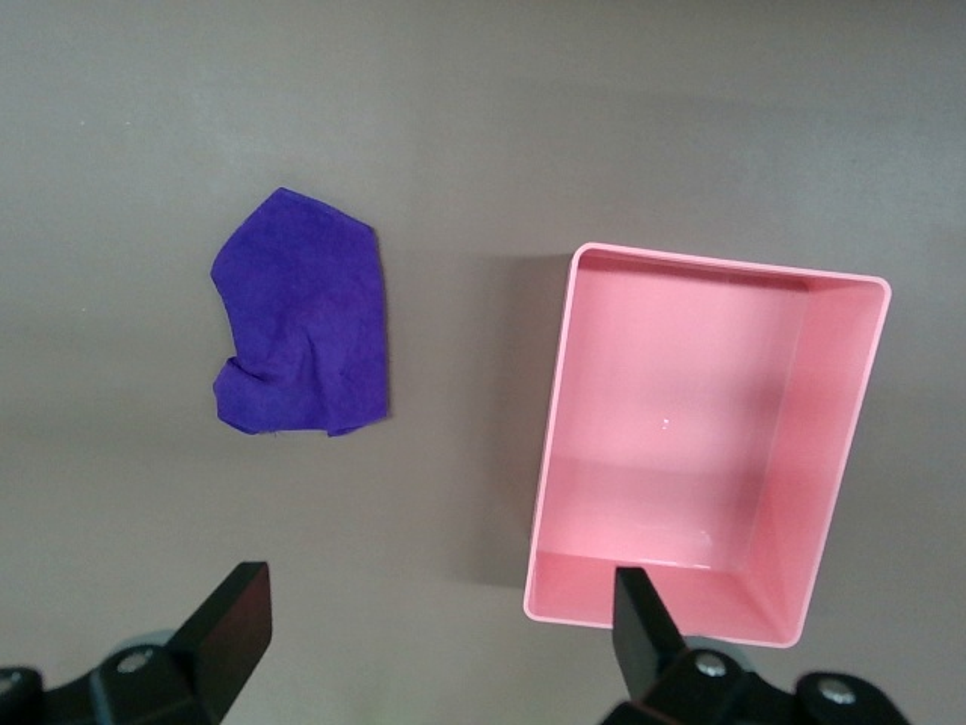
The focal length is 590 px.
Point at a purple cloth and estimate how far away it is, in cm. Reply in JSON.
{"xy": [296, 275], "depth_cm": 53.6}
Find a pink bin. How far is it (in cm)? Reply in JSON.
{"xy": [710, 385], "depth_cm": 55.6}
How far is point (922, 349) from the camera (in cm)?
54.3
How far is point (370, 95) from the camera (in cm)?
50.8
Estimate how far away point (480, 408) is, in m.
0.569
